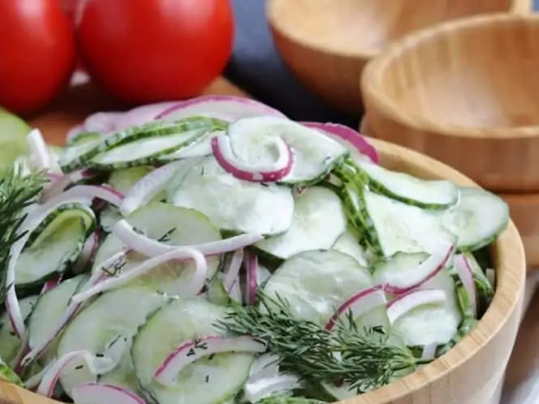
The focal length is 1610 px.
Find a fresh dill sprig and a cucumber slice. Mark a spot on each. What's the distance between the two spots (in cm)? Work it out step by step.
Fresh dill sprig: at (321, 345), depth ~ 51.3 cm
Cucumber slice: at (170, 234), depth ~ 54.1 cm
Difference in the image plane ~ 6.1 cm
Depth difference = 54.1 - 51.3 = 2.8 cm
Total distance = sqrt(difference in the image plane**2 + depth difference**2) = sqrt(6.1**2 + 2.8**2) = 6.7 cm
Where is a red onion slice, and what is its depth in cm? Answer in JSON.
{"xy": [200, 352], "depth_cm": 51.1}
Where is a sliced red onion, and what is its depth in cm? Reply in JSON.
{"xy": [165, 247], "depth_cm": 53.5}
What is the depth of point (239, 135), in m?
0.573
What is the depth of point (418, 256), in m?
0.550
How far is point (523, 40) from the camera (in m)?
0.777
